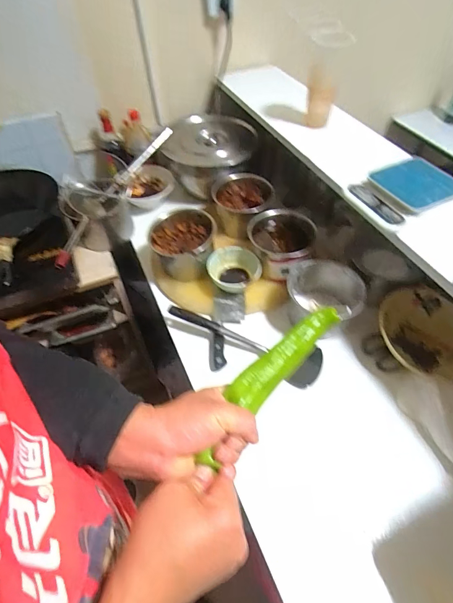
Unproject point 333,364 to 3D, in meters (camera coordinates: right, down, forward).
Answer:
(0.222, 0.130, 0.720)

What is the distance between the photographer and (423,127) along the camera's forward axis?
1309 mm

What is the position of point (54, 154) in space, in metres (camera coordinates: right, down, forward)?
(-0.476, -0.406, 0.969)

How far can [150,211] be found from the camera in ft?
3.39

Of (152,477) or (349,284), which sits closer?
(152,477)

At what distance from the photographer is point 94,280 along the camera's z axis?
860mm

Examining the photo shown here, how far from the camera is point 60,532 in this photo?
241mm

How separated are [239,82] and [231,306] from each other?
2.168 ft

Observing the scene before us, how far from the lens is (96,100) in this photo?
0.92m

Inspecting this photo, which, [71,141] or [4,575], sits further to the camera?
[71,141]

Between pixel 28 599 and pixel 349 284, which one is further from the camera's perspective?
pixel 349 284

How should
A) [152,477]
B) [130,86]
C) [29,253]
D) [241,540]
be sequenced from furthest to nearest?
[130,86], [29,253], [152,477], [241,540]

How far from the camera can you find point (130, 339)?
123.5 cm

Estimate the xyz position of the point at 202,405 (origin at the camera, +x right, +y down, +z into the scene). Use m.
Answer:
(-0.024, 0.101, 0.341)

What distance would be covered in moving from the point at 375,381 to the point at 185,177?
2.285ft

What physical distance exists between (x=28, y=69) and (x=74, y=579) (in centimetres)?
104.6

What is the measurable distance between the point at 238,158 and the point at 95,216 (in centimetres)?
39.6

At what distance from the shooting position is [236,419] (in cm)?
33.5

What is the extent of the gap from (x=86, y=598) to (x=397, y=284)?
698mm

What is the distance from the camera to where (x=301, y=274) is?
0.75m

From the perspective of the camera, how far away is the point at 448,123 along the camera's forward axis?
4.238ft

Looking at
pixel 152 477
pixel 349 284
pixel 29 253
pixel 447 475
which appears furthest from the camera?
pixel 29 253

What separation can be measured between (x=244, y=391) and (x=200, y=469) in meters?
0.09
